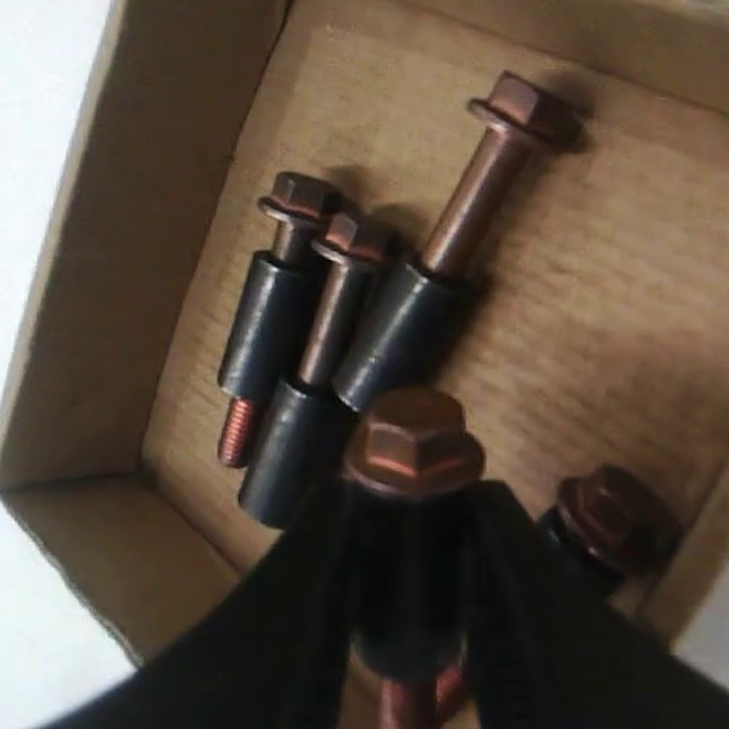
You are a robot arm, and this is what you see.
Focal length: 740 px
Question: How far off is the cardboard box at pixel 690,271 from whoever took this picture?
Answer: Looks like 137 millimeters.

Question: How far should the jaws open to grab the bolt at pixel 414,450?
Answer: That'd be about 19 millimeters.

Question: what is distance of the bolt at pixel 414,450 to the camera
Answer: Estimated at 104 millimeters.

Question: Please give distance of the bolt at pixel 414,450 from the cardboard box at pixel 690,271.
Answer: Somewhere around 66 millimeters.

